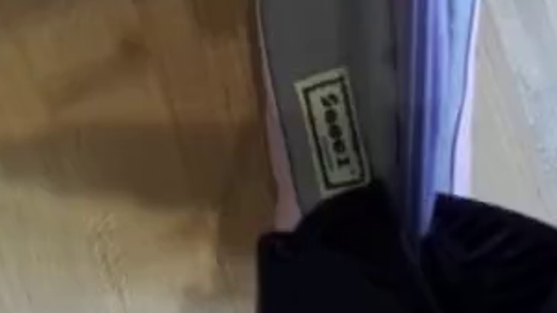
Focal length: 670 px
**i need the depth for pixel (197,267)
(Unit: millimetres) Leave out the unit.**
266

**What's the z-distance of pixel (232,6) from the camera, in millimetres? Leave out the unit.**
274

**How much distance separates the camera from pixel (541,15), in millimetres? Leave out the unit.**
285

